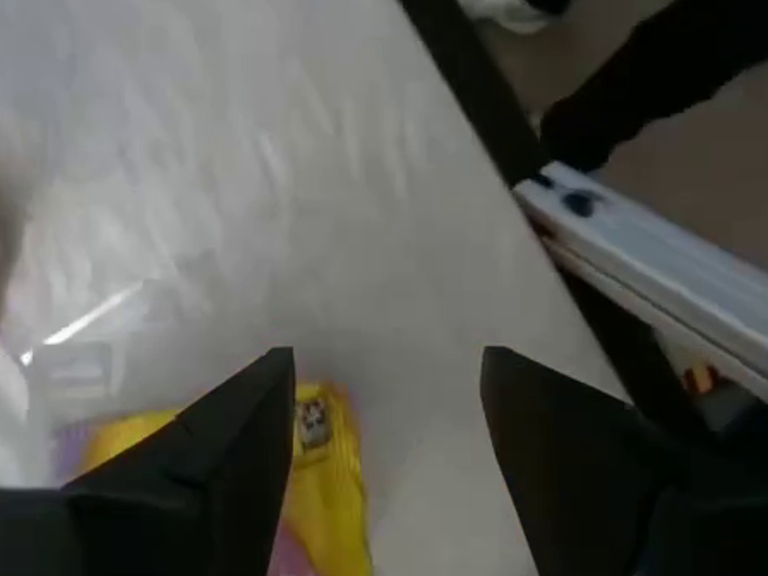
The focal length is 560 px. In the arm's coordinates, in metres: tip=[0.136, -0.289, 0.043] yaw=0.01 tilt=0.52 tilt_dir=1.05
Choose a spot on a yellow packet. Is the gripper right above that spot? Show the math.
Yellow packet: at (321, 474)
Going straight down, the gripper lands at: (331, 369)
Offset right in the image ≈ -0.004 m
Offset up in the image ≈ -0.026 m
Image right, in the arm's axes = (cos(yaw), sin(yaw)) = (cos(0.01), sin(0.01)) = (1.000, 0.010)
Image up, in the arm's axes = (-sin(yaw), cos(yaw)) = (-0.010, 1.000)
Move = offset right × image right + offset up × image up = -0.004 × (1.000, 0.010) + (-0.026) × (-0.010, 1.000) = (-0.004, -0.026) m
Target = tip + move = (0.136, -0.289) + (-0.004, -0.026) = (0.132, -0.315) m
Distance to move = √((-0.004)² + (-0.026)²) = 0.026 m
Lined up (within 0.02 m)? 0.026 ≥ 0.02, so no
